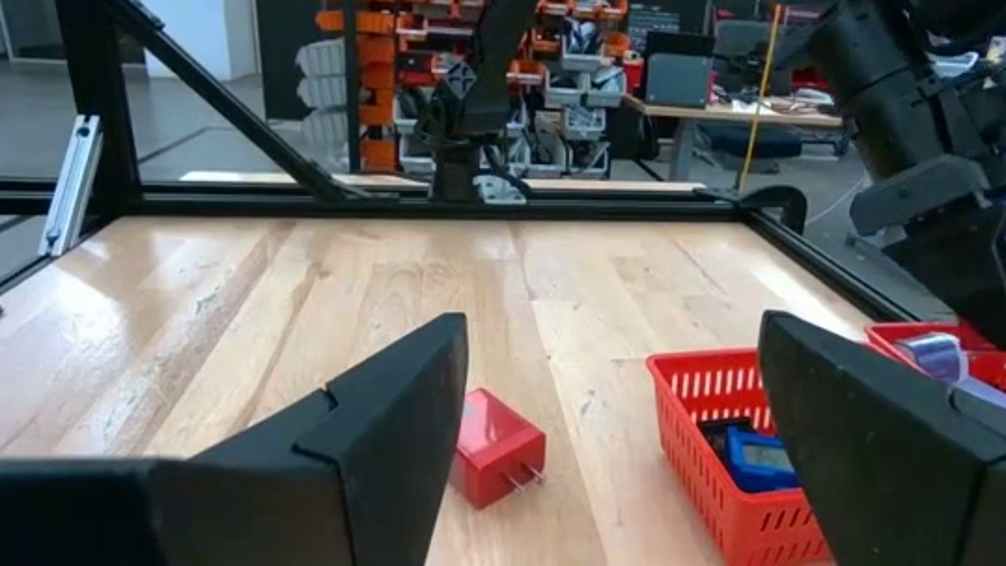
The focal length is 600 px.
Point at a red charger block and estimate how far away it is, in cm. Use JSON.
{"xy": [499, 462], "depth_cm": 30.6}
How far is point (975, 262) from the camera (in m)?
0.297
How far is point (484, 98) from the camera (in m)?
0.644
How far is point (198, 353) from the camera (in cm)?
42.0
